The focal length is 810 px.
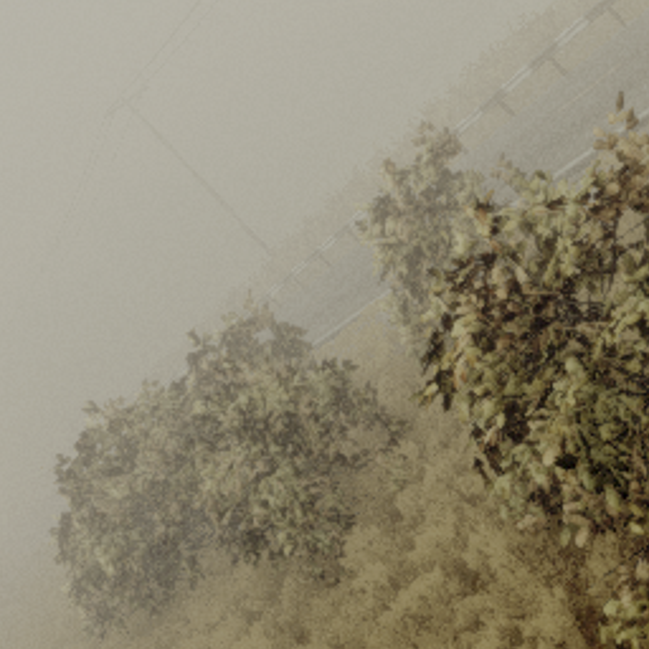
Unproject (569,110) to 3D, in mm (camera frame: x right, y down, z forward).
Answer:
(5352, -4670, 17766)

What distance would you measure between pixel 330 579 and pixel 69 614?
13775 mm

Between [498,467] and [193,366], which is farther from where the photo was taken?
[193,366]

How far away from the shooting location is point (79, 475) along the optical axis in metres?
14.5

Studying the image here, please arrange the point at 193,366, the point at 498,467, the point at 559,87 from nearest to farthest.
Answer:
the point at 498,467 → the point at 193,366 → the point at 559,87

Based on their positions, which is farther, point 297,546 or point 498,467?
point 297,546

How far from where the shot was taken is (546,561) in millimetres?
7095

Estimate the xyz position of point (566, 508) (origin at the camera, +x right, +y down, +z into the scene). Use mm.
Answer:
(1714, 1304, 5729)

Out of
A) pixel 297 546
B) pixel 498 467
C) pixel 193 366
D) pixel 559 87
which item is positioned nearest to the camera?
pixel 498 467

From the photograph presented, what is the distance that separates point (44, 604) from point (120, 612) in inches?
427

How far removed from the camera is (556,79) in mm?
23047

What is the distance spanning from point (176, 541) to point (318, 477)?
3569 mm

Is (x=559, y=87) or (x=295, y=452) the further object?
(x=559, y=87)

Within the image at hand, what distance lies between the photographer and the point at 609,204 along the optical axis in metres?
5.20

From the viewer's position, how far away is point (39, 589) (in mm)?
28282

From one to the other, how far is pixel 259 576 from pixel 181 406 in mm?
3847

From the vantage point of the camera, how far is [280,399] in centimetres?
1014

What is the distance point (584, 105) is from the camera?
1703 cm

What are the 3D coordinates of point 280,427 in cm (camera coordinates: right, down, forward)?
(-56, 131, 1027)

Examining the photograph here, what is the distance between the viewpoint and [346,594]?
9377 mm

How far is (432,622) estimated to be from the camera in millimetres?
7551

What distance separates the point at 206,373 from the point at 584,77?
11.5 meters

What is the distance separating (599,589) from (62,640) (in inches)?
637
